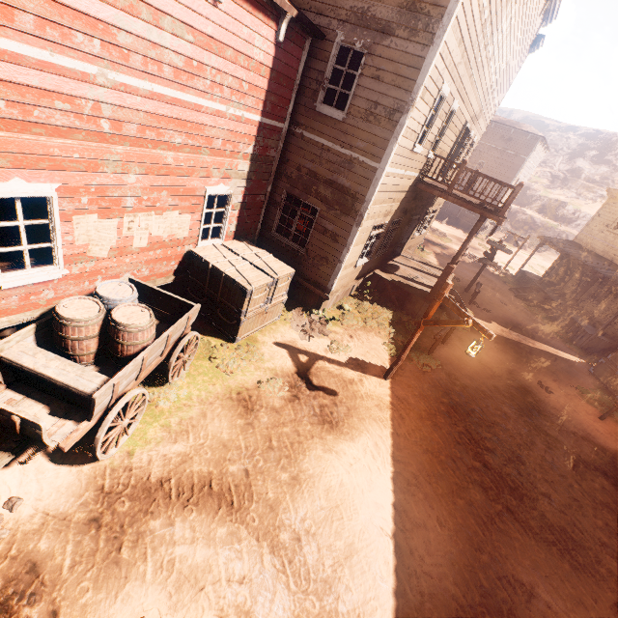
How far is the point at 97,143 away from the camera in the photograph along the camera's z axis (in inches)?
199

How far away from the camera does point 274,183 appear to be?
9.79m

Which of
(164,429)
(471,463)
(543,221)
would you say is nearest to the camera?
(164,429)

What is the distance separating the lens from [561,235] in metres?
46.2

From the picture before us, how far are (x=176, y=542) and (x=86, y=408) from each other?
2.34 meters

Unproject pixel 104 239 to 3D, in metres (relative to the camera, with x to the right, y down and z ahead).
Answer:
(-3.97, -1.34, 6.01)

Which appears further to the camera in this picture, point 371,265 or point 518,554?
point 371,265

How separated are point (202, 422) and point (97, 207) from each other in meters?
4.46

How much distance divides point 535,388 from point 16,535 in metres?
14.6

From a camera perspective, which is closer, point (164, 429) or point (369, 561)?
point (369, 561)

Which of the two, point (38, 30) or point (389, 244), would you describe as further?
point (389, 244)

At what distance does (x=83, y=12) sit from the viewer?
4109 millimetres

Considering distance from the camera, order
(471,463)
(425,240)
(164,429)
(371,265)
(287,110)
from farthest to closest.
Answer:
(425,240) > (371,265) > (287,110) > (471,463) > (164,429)

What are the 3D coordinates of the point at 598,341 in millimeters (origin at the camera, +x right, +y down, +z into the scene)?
(15501, 1734, 16562)

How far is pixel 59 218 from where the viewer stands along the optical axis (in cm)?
516

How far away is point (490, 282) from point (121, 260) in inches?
909

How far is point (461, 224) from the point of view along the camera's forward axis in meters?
38.2

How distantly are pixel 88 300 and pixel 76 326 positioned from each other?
1.82 feet

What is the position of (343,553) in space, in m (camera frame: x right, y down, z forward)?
(0.56, 4.02, 5.08)

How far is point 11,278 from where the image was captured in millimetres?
5059

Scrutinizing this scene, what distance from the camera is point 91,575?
3920mm

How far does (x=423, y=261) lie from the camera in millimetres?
17109

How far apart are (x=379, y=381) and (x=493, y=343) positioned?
25.9 feet
